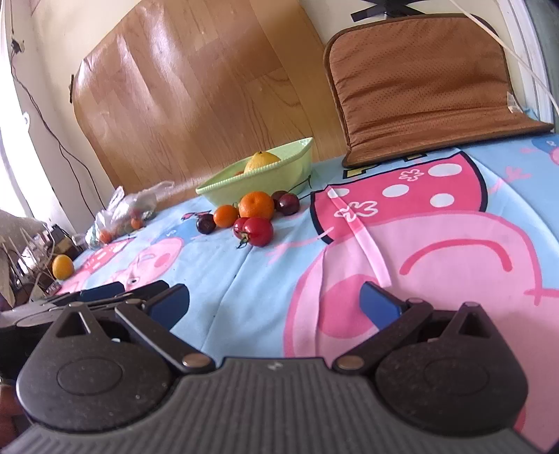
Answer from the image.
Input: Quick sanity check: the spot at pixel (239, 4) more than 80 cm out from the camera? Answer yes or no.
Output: No
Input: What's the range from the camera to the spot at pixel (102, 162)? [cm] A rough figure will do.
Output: About 71 cm.
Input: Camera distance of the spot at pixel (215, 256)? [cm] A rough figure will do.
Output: The spot at pixel (215, 256) sits about 27 cm away.
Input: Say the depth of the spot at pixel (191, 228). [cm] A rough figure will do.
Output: Close to 39 cm.
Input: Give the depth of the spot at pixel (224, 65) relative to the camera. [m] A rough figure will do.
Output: The camera is 0.44 m from the spot at pixel (224, 65).
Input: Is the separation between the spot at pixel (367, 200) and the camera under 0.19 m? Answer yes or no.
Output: No
